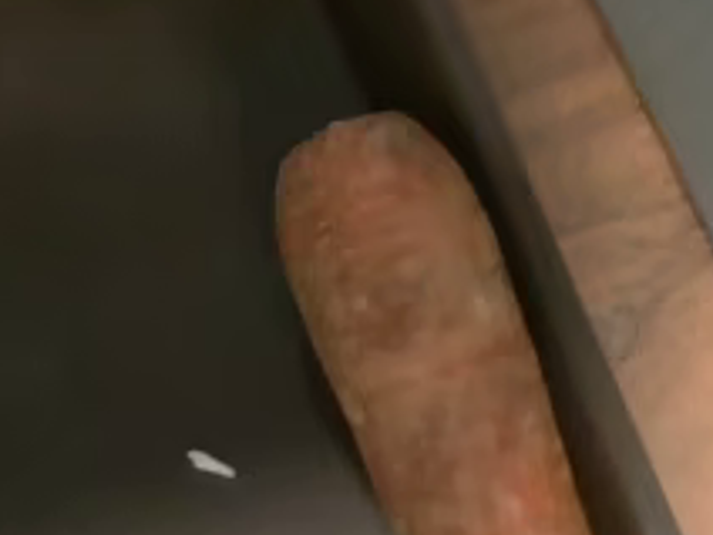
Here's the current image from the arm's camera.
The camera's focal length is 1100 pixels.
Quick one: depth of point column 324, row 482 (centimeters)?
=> 16.0
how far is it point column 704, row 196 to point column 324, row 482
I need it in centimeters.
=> 7.1
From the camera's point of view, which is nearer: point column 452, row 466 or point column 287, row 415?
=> point column 452, row 466
